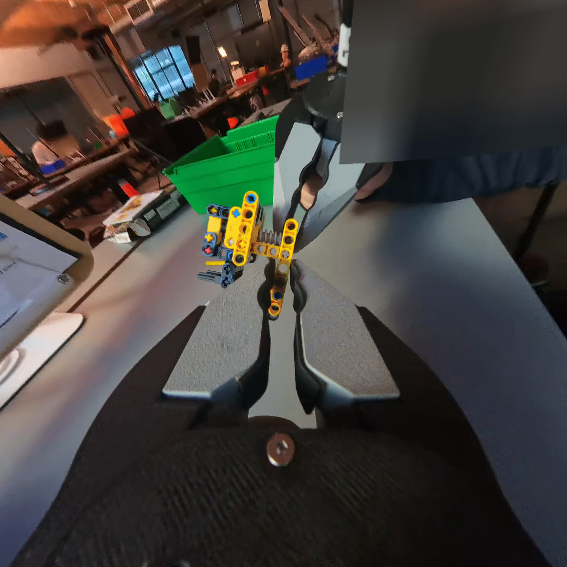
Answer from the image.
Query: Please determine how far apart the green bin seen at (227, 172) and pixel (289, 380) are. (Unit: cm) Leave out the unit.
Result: 36.7
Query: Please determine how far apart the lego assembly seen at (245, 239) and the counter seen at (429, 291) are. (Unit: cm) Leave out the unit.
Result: 17.4
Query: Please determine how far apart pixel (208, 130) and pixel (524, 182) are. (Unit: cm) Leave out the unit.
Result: 383.0
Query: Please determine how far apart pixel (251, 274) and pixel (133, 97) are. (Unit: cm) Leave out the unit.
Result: 649.9
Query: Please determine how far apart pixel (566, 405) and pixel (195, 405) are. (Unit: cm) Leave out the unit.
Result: 20.0
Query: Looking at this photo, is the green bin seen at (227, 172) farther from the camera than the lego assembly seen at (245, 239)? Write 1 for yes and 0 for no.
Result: 1
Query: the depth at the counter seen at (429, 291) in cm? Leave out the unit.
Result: 21.3
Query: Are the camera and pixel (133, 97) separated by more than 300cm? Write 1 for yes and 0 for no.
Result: 1
